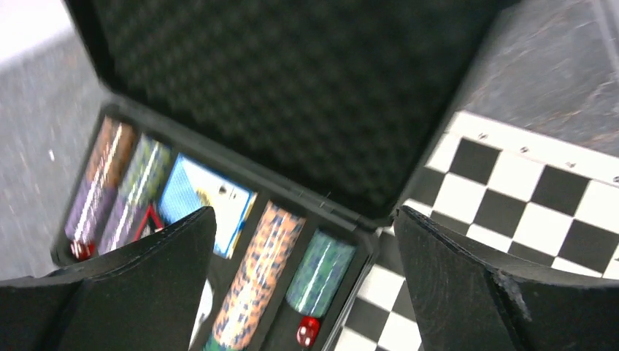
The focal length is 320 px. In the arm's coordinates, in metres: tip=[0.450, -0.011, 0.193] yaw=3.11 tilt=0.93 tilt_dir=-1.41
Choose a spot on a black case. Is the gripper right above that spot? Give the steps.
Black case: pixel (295, 91)
Spot straight below the gripper: (344, 198)
Offset right in the picture ≈ -0.032 m
Offset up in the picture ≈ 0.084 m
Picture right, in the arm's axes = (cos(yaw), sin(yaw)) = (cos(3.11), sin(3.11)) = (-1.000, 0.032)
Picture up, in the arm's axes = (-sin(yaw), cos(yaw)) = (-0.032, -1.000)
Move = offset right × picture right + offset up × picture up = -0.032 × (-1.000, 0.032) + 0.084 × (-0.032, -1.000) = (0.029, -0.085) m
Target = tip + move = (0.450, -0.011) + (0.029, -0.085) = (0.479, -0.096) m
Length of the move = √(0.029² + (-0.085)²) = 0.090 m
Lined up (within 0.02 m)? 0.090 ≥ 0.02, so no
